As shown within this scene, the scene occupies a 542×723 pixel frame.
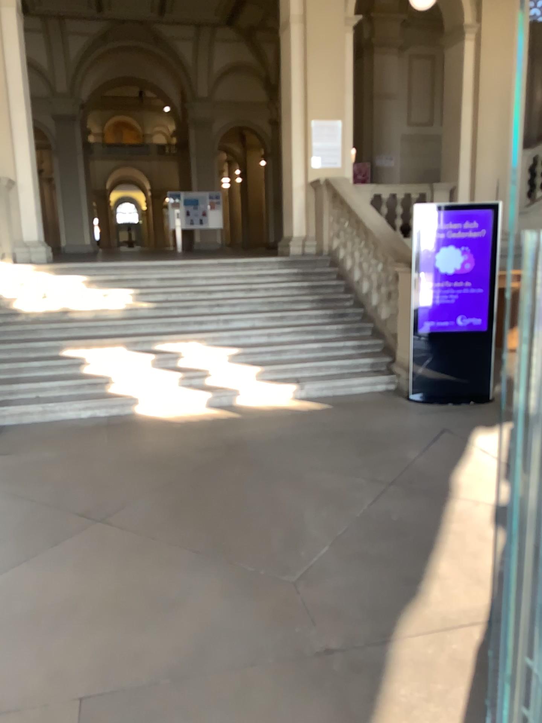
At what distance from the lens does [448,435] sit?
4.55 m

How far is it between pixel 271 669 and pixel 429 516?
1.46 metres

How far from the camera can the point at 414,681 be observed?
2062 mm

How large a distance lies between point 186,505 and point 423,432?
6.81 feet

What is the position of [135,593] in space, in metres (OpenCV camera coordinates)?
(-0.59, 1.06, 2.62)

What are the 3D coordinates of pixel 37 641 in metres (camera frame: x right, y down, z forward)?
(-0.91, 1.12, 2.31)

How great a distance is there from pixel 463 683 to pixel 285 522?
4.38 ft

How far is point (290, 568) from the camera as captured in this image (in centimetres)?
278

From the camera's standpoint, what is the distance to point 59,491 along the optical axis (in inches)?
146

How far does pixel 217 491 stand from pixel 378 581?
4.23 ft

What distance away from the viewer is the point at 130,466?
4094 mm

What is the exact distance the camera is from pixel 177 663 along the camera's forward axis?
85.7 inches

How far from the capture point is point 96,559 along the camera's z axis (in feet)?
9.50

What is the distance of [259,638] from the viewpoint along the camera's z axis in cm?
230

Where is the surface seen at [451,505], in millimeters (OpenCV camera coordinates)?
(1044, 872, 3391)

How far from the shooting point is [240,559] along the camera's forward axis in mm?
2867
